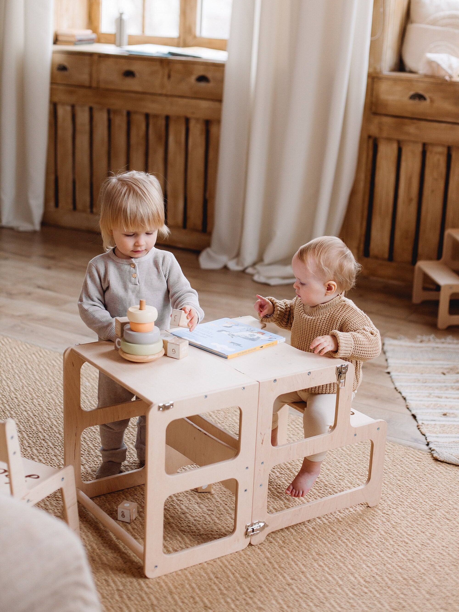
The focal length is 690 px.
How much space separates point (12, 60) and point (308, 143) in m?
1.68

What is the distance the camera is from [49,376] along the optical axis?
2119 mm

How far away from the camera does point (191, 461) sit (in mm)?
1590

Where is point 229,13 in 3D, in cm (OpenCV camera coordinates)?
(0, -148, 351)

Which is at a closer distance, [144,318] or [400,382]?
[144,318]

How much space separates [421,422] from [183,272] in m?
1.60

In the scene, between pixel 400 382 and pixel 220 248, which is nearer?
pixel 400 382

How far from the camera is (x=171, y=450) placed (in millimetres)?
1566

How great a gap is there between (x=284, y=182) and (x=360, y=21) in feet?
2.33

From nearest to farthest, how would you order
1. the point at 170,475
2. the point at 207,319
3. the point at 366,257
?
1. the point at 170,475
2. the point at 207,319
3. the point at 366,257

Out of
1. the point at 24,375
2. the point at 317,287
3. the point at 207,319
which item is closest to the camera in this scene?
the point at 317,287

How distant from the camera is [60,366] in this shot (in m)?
2.19

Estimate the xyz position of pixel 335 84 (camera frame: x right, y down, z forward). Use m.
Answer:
(0.43, -0.90, 2.82)

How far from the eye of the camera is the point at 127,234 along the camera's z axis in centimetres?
148

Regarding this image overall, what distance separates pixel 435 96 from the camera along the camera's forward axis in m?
2.76

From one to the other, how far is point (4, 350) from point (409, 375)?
4.37 feet

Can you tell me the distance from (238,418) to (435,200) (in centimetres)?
155

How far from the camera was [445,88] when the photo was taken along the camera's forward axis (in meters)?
2.73

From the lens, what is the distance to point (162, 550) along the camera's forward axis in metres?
1.26

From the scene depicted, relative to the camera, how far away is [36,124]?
3613 mm

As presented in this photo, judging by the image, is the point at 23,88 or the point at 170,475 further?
the point at 23,88

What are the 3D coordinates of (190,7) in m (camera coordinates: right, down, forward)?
(-0.20, -1.53, 3.54)

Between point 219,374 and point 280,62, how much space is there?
2.07 m
